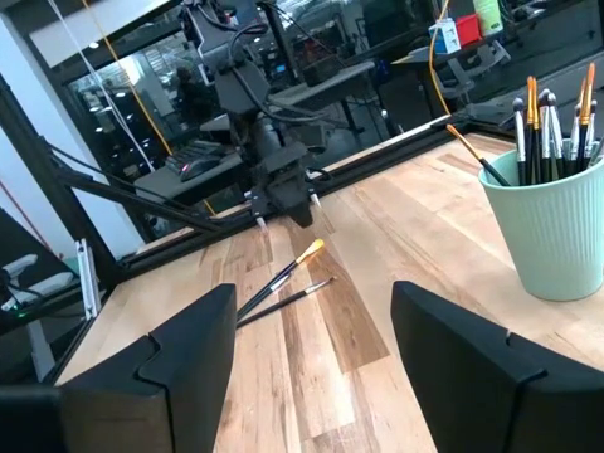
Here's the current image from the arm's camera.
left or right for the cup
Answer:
right
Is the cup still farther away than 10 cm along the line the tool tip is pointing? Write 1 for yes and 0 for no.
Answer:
1
